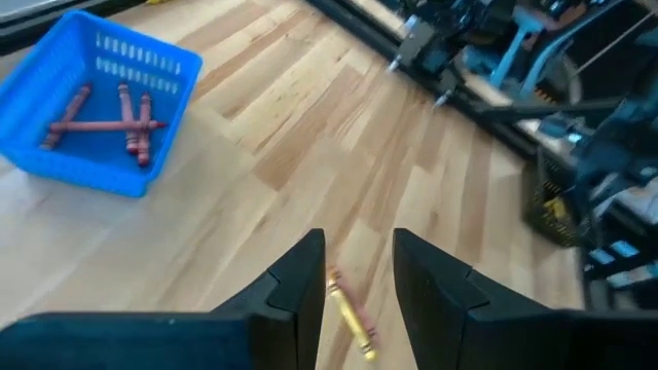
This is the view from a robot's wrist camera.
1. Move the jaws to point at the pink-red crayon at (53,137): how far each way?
Move 24.3 cm to the left and 0.1 cm up.
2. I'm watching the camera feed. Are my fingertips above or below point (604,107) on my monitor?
The fingertips appear below point (604,107) in the frame.
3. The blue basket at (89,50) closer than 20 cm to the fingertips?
nope
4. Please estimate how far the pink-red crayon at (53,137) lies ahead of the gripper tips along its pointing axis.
17.7 cm or so.
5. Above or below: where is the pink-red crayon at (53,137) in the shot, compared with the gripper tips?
In the shot, the pink-red crayon at (53,137) is above the gripper tips.
